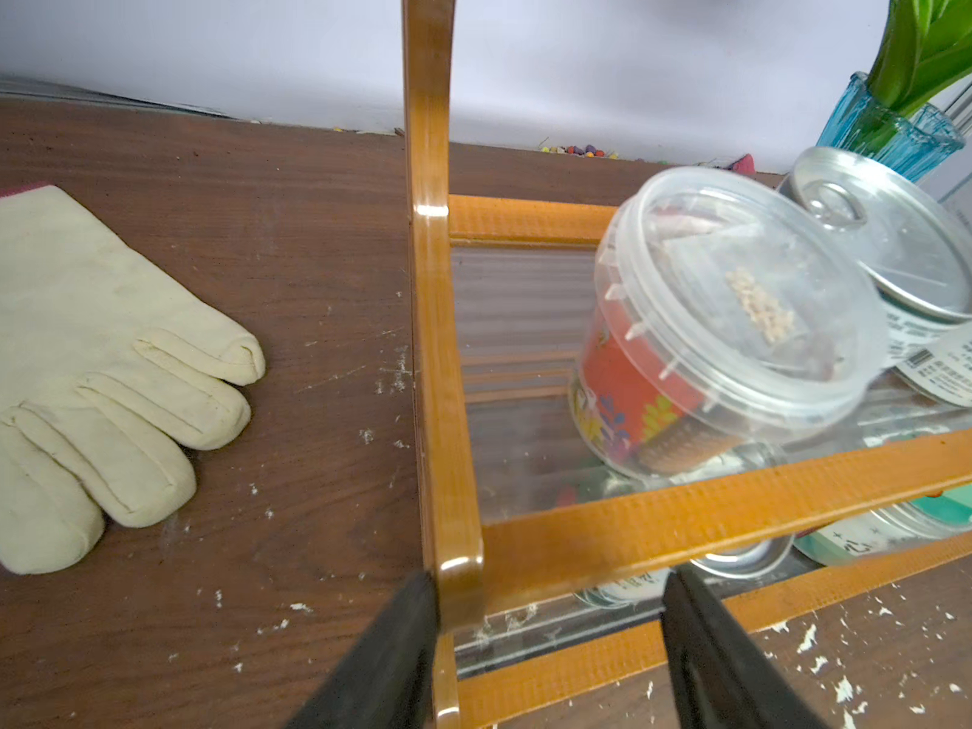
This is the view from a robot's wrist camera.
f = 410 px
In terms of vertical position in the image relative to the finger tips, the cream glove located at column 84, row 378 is further up.
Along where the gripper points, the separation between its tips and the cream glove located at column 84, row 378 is 139 millimetres.
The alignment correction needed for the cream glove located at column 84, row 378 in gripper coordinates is 260 millimetres to the left and 25 millimetres down.
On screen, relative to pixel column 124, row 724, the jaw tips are higher.
